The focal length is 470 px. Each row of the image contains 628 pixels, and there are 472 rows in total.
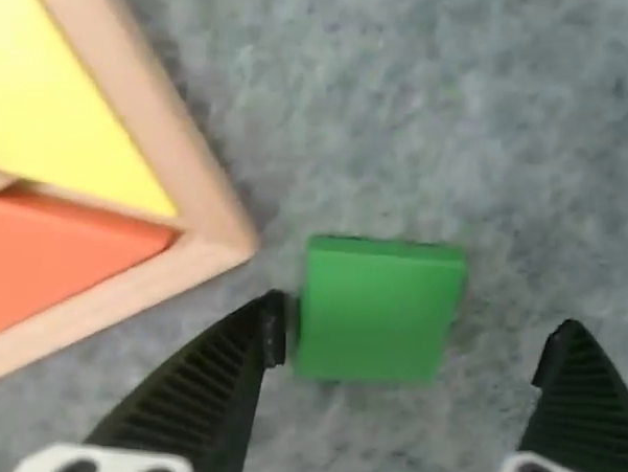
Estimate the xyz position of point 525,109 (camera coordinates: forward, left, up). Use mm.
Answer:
(105, -46, 28)

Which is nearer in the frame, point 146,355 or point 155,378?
point 155,378

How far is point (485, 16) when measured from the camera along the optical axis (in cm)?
9.6

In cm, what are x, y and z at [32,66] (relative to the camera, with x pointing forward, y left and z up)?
(8.4, 5.0, 3.0)

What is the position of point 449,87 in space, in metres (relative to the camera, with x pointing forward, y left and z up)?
(0.101, -0.029, 0.032)

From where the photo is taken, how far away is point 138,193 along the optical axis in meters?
0.10

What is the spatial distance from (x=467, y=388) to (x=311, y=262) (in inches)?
2.71

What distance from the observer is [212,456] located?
78 mm

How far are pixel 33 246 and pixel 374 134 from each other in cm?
7.6

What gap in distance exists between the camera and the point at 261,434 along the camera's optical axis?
0.14 m

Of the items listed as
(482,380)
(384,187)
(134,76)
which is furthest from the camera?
(482,380)

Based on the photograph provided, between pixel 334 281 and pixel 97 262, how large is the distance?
0.05 m

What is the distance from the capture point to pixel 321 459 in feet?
0.49

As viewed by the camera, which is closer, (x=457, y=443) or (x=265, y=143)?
(x=265, y=143)

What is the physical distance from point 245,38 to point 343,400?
0.328 feet

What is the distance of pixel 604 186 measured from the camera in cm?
11.6

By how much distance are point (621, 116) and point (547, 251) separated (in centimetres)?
3.6

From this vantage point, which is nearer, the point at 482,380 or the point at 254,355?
the point at 254,355

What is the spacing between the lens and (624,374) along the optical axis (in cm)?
14.5

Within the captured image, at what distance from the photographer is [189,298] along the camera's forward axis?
0.390ft

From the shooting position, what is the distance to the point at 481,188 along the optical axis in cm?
11.3

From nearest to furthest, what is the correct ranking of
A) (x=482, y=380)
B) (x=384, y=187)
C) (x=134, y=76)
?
(x=134, y=76), (x=384, y=187), (x=482, y=380)
